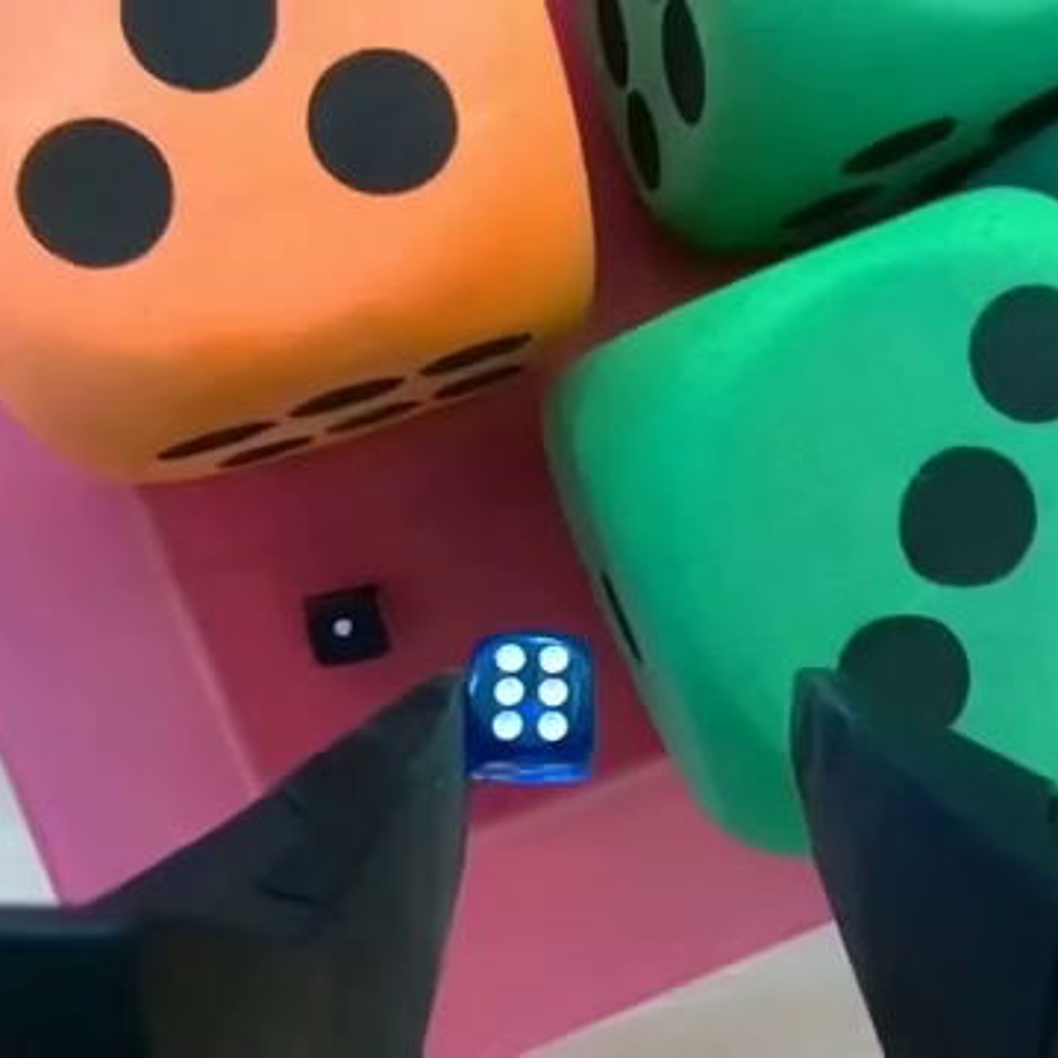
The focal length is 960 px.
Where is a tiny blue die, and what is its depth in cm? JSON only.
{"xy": [530, 703], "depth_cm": 11.0}
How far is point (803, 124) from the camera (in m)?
0.13
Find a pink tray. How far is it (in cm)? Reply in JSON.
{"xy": [207, 662], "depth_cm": 18.8}
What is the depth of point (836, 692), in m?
0.10
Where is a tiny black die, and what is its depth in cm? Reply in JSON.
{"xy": [342, 627], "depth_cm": 18.6}
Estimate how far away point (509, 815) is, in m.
0.20
